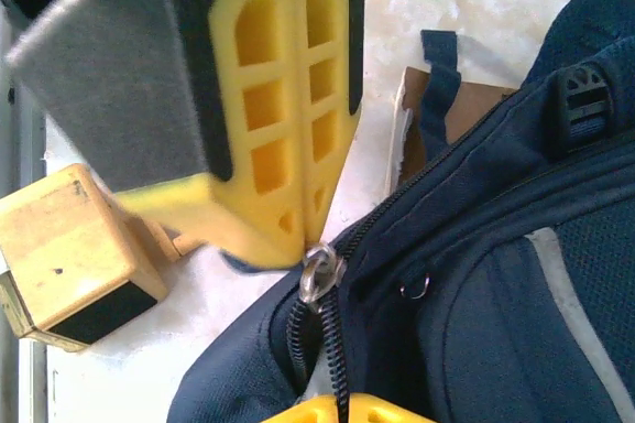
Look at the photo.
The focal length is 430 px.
Query: Which way, right or left in the camera view, would the silver zip slider at pixel (326, 268) need to slide to close the horizontal gap with the black strap buckle at pixel (575, 105)?
Result: Right.
Query: To narrow the gap between the black strap buckle at pixel (575, 105) and the silver zip slider at pixel (326, 268) by nudging only the silver zip slider at pixel (326, 268), which side of the silver zip slider at pixel (326, 268) do you touch, right or left, in the camera's view?
Result: Left.
Query: Would the NumPy slice img[:, :img.shape[1] // 2] include the part of the bag at pixel (508, 303)?
Result: No.
Query: If the bag at pixel (508, 303) had to be moved to sit on the centre marker, should it go right or left?
Result: Left.
